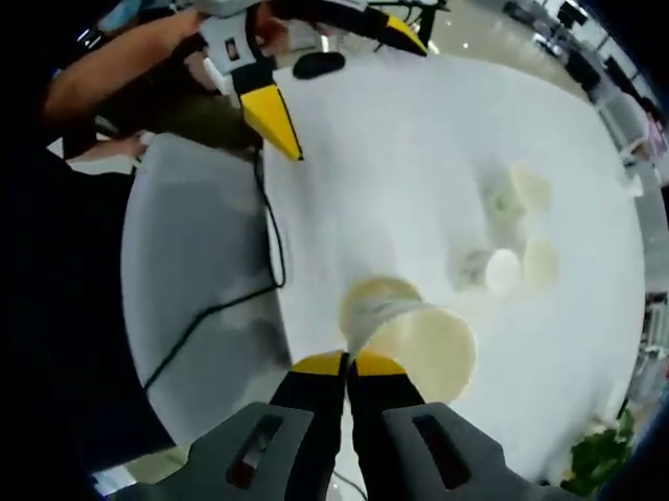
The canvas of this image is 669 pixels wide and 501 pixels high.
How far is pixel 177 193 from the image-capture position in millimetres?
187

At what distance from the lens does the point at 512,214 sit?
0.686 ft

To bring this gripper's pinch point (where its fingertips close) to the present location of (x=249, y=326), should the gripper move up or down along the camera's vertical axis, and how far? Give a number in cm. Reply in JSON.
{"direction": "down", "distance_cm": 3.8}

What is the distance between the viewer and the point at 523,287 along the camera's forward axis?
246 millimetres

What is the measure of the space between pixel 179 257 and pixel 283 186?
0.542 ft

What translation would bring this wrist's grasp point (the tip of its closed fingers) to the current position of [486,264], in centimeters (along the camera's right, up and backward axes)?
(12.3, 4.5, -5.3)

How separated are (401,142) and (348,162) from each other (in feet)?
0.276

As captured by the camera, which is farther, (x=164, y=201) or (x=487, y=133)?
(x=487, y=133)

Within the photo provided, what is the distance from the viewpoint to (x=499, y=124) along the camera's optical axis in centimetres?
27.6

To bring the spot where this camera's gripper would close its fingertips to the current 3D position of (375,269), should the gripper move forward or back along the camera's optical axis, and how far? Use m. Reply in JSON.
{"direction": "forward", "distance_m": 0.137}

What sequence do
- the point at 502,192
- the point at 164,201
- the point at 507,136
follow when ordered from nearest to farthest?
1. the point at 164,201
2. the point at 502,192
3. the point at 507,136

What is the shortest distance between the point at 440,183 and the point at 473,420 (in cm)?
36.4

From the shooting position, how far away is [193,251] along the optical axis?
20.5 cm

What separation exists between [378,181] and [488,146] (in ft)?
0.667

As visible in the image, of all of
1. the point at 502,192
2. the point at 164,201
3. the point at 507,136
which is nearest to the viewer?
the point at 164,201

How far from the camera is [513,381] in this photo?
229 millimetres

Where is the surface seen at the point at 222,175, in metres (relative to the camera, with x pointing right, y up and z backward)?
(-0.160, 0.102, -0.245)

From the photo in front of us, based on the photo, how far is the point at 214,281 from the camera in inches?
8.88

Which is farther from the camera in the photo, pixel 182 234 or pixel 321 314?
pixel 321 314

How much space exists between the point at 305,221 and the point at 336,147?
4.54 inches

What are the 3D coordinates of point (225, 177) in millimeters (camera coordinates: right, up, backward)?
(-158, 101, -250)

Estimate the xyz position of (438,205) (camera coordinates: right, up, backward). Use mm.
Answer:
(122, 64, -268)

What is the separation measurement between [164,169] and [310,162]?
0.636 ft

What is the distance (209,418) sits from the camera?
168 millimetres

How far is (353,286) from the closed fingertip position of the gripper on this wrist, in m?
0.138

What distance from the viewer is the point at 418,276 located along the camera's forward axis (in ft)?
0.854

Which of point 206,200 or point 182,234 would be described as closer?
point 182,234
